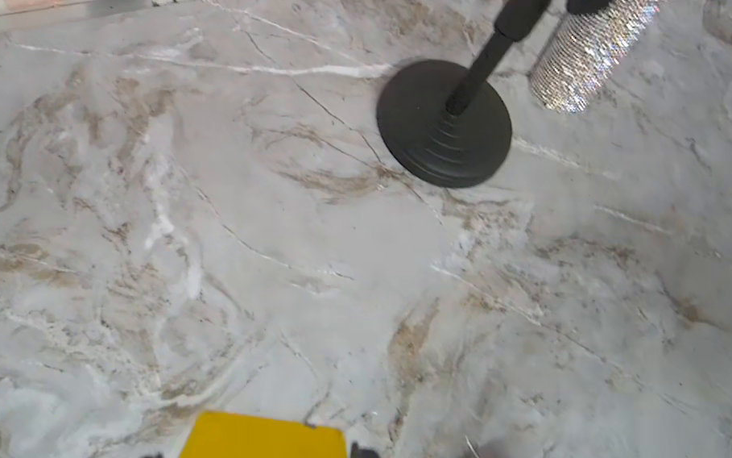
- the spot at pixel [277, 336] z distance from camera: 373 mm
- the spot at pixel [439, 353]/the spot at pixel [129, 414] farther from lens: the spot at pixel [439, 353]
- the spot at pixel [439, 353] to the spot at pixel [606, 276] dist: 158 mm
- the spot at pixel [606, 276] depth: 473 mm
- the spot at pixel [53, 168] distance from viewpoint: 362 mm
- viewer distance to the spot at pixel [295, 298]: 386 mm
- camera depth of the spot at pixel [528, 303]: 443 mm
